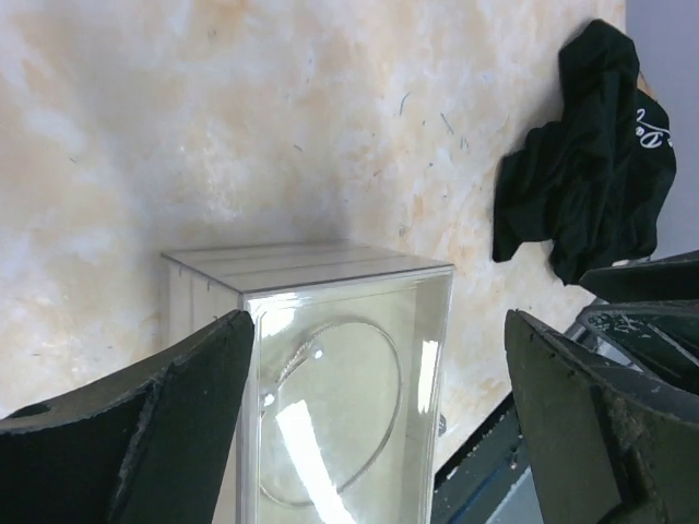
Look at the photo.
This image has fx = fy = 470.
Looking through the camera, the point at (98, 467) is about 7.0 cm away.
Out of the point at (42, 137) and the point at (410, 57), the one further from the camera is the point at (410, 57).
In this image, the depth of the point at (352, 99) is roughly 33.4 cm.
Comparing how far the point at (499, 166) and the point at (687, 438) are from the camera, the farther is the point at (499, 166).
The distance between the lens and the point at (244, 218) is 29.9 cm.
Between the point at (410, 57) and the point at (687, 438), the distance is 35.2 cm.
